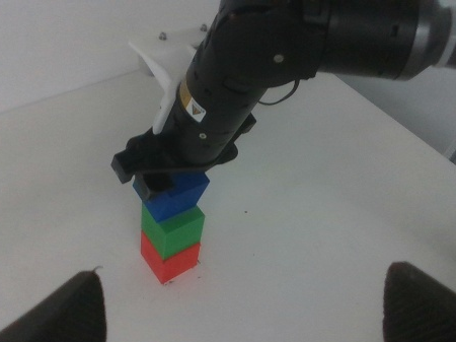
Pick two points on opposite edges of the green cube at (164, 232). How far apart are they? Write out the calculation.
True size ≈ 6.2 cm
Edge pixels: (144, 232), (201, 233)
Size in pixels = √((201 − 144)² + (233 − 232)²) = 57 px
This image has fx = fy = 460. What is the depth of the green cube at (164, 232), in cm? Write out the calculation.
Distance from the camera = focal length × true size ÷ size in pixels = 460 × 6.2 ÷ 57 = 50.0 cm
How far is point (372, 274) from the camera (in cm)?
58.2
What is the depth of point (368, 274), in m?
0.581
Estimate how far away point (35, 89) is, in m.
0.691
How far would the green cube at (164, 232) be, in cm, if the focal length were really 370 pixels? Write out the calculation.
Distance from the camera = focal length × true size ÷ size in pixels = 370 × 6.2 ÷ 57 = 40.2 cm
